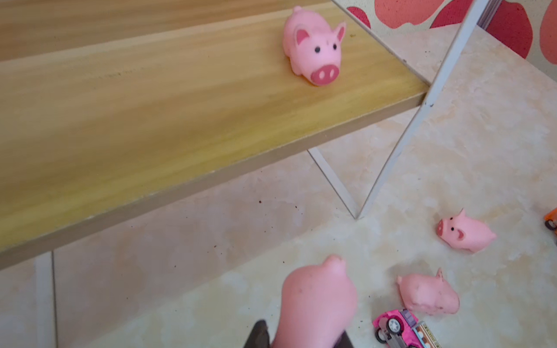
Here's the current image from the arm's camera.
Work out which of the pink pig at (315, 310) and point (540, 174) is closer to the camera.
the pink pig at (315, 310)
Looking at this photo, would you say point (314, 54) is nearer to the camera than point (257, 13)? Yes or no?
yes
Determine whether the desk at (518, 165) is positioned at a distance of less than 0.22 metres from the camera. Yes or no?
no
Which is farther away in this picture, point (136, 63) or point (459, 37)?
point (136, 63)
